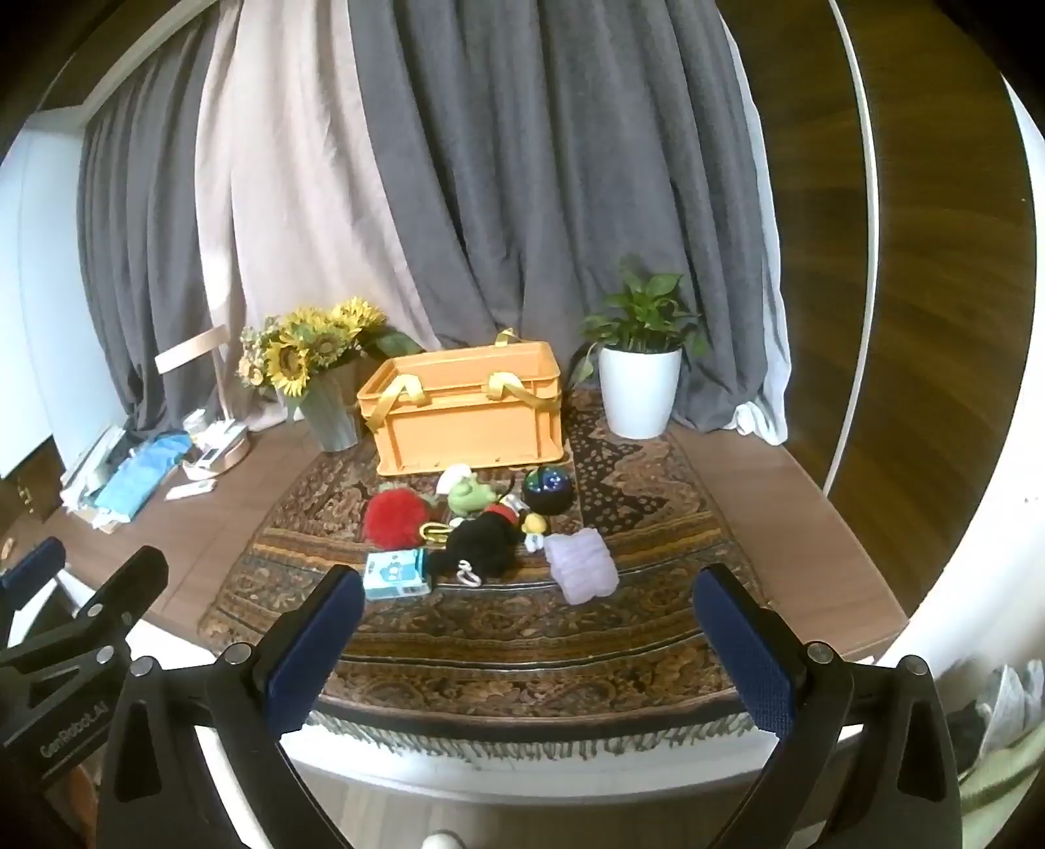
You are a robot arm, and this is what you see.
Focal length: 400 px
- Which is less likely to get stuck when fed through a small hole, the dark ball or the white plant pot at column 640, row 384?
A. the dark ball B. the white plant pot
- A
- If a slot were just wide enough for the white plant pot at column 640, row 384 to pass through, could the dark ball pass through it too?
A. no B. yes
- B
